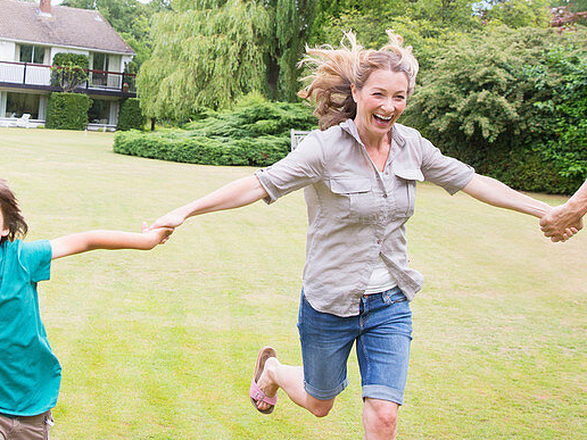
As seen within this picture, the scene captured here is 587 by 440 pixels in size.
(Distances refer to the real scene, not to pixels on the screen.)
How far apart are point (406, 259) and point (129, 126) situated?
145 ft

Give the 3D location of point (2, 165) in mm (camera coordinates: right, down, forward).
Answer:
(-6784, -1289, 18389)

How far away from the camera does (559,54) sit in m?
20.6

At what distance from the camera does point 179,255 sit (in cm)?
1031

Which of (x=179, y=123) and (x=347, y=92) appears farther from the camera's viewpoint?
(x=179, y=123)

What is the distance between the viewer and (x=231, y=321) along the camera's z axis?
7416 mm

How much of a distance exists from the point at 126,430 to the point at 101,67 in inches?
1880

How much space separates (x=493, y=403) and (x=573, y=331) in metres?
2.68

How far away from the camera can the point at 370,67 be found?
12.3ft

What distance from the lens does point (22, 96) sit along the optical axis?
155 feet

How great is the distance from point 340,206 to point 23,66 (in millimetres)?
45115

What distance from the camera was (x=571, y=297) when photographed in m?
9.65

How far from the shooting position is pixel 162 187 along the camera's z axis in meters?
17.0

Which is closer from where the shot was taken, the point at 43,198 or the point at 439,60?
the point at 43,198

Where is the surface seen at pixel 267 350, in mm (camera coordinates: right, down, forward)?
(-156, 774, 4845)

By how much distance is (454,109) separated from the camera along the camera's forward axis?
21476 millimetres

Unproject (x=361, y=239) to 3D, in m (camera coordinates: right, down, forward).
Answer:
(0.30, 0.09, 3.75)

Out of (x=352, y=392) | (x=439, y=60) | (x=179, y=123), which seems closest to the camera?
(x=352, y=392)

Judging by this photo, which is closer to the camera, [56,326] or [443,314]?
[56,326]

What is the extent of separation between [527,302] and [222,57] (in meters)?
21.8

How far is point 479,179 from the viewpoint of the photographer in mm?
4206

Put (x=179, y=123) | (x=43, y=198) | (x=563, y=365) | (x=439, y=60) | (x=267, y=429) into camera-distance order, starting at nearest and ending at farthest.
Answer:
1. (x=267, y=429)
2. (x=563, y=365)
3. (x=43, y=198)
4. (x=439, y=60)
5. (x=179, y=123)

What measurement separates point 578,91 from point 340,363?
699 inches
